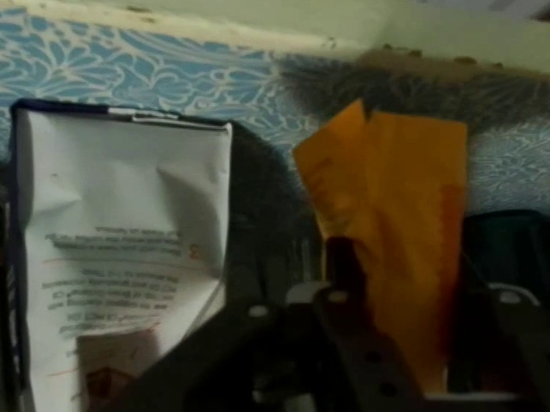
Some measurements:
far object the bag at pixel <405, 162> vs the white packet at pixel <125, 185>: the white packet
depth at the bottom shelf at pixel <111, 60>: 15.5 centimeters
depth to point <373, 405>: 8.3 centimeters
